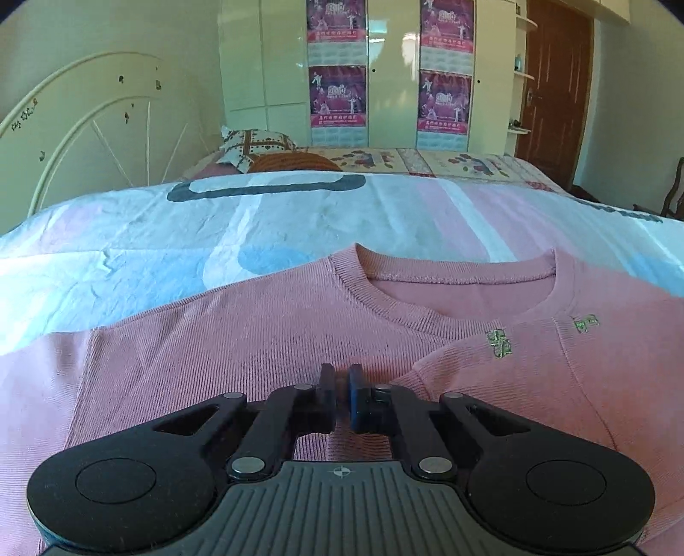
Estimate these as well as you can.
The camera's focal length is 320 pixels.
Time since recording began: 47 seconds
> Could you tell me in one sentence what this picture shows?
A black gripper is held over a pink top spread out on a bed, with pale cupboards and a brown door in the background.
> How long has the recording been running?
The recording has been running for 47 seconds.
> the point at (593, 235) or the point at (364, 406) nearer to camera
the point at (364, 406)
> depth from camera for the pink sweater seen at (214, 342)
174 mm
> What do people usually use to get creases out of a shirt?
A clothes iron
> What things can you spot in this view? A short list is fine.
Gripper, pink top, bed, pillow, cupboards, posters, door
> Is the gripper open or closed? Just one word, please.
Closed
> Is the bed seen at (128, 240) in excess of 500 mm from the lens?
no
